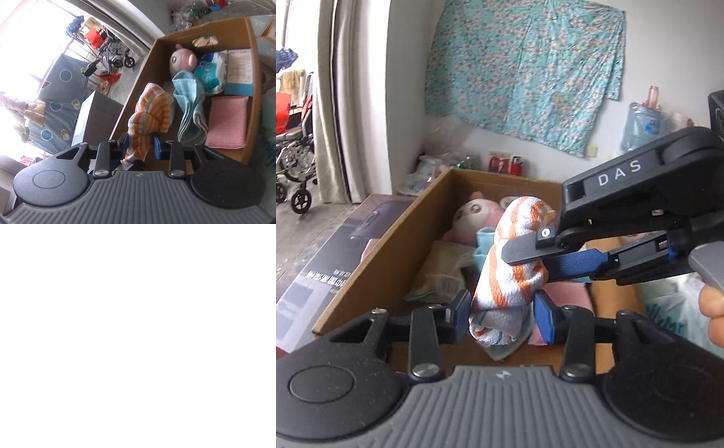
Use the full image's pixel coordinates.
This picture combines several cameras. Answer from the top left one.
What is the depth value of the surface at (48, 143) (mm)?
About 1718 mm.
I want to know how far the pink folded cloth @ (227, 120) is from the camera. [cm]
About 21.9 cm.
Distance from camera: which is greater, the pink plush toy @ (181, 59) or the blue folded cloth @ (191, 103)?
The pink plush toy.
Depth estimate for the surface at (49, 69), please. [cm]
About 181.3 cm.
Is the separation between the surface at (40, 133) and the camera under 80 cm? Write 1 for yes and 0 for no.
0
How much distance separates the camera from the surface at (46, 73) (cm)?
About 181.5 cm.
